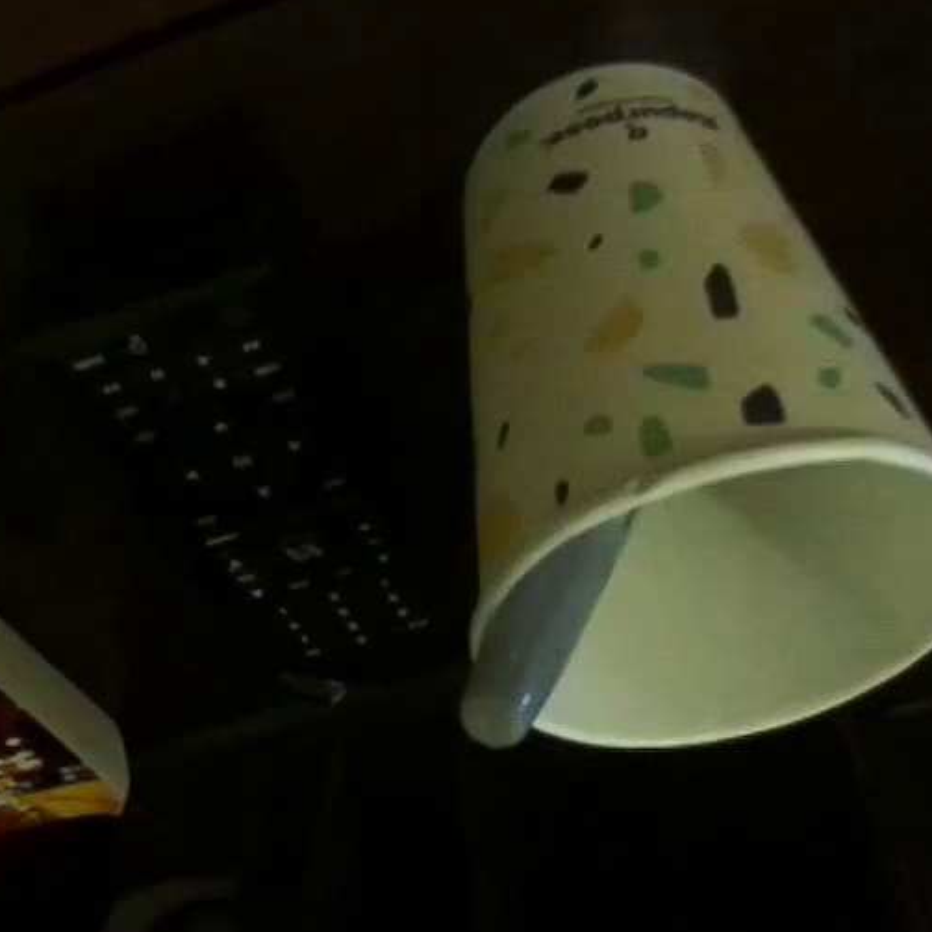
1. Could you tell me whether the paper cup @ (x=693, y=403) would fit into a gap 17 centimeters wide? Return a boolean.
true
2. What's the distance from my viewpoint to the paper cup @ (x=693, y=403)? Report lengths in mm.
It's roughly 204 millimeters from the lens.
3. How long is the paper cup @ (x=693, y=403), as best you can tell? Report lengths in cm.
I'd guess 12.5 centimeters.
